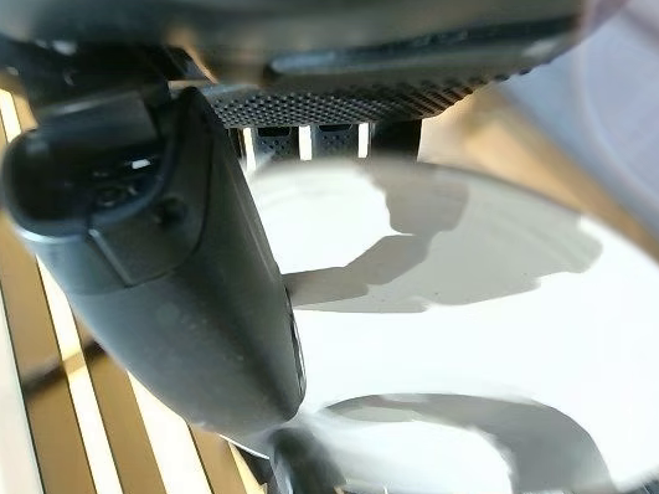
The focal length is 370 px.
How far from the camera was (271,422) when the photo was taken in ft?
0.302

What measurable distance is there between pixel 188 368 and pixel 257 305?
0.057 feet

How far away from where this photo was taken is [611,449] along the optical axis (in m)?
0.133

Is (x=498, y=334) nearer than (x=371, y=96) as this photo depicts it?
No

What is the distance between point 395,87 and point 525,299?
8.4 centimetres

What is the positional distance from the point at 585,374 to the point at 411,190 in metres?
0.086

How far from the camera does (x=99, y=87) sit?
0.157 ft

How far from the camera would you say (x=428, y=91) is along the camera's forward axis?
0.072 metres

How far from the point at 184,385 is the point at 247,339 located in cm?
1.6

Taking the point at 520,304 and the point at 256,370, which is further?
the point at 520,304

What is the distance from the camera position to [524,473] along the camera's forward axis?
0.151 m

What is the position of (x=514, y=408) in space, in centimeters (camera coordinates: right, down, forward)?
(7.0, 6.1, 14.3)

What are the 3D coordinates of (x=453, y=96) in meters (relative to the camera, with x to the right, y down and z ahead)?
(0.025, -0.031, 0.082)

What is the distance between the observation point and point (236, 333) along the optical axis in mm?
67

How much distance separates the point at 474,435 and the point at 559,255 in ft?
0.285

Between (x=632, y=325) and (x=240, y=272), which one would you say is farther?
(x=632, y=325)

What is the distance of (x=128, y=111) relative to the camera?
5.0cm

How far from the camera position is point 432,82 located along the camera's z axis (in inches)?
2.64

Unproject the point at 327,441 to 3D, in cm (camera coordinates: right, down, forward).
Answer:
(-0.1, 9.4, 17.5)

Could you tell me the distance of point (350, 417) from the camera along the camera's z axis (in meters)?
0.167
